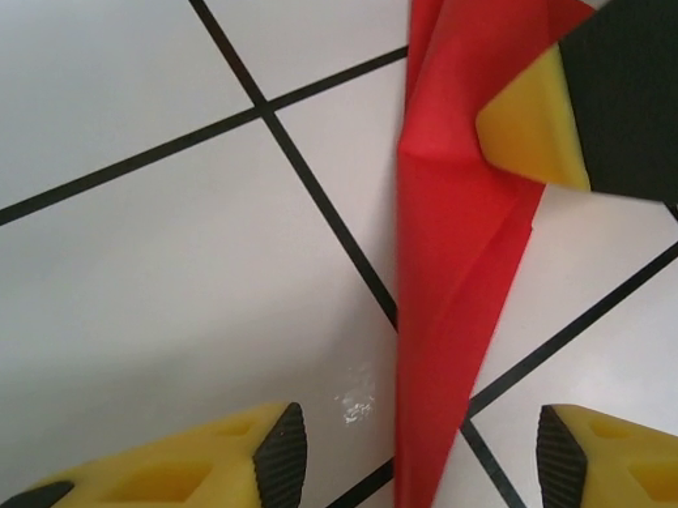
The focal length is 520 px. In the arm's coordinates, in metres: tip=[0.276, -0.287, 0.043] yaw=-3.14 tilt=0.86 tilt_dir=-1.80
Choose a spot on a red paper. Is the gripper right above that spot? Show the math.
Red paper: at (485, 13)
Spot straight below the gripper: (382, 429)
Gap right in the image ≈ 0.026 m
Gap up in the image ≈ 0.122 m
Image right, in the arm's axes = (cos(yaw), sin(yaw)) = (cos(-3.14), sin(-3.14)) = (-1.000, -0.002)
Image up, in the arm's axes = (-sin(yaw), cos(yaw)) = (0.002, -1.000)
Move = gap right * image right + gap up * image up = 0.026 * (-1.000, -0.002) + 0.122 * (0.002, -1.000) = (-0.026, -0.122) m
Goal = tip + move = (0.276, -0.287) + (-0.026, -0.122) = (0.250, -0.409) m
Length of the move = sqrt((-0.026)^2 + (-0.122)^2) = 0.125 m
Lined up (within 0.02 m)? 0.125 >= 0.02, so no
